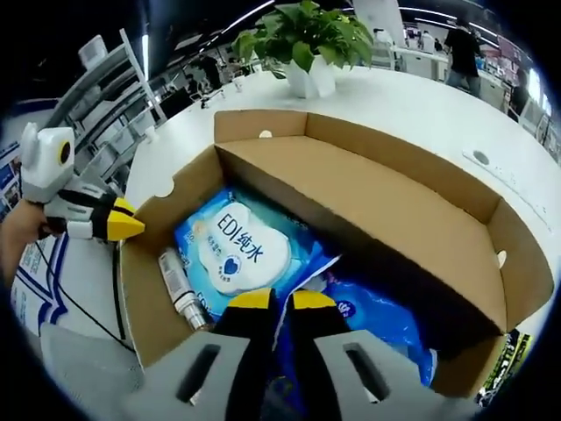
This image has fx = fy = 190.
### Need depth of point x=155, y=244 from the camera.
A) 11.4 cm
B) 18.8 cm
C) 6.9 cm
B

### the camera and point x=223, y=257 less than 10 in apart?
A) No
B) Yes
B

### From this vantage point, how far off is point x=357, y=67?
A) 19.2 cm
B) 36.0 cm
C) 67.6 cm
C

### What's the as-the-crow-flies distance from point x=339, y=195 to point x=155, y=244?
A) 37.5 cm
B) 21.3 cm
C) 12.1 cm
B

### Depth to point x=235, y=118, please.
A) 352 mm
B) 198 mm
B

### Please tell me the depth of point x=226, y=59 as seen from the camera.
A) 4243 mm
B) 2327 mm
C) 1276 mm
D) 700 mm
A

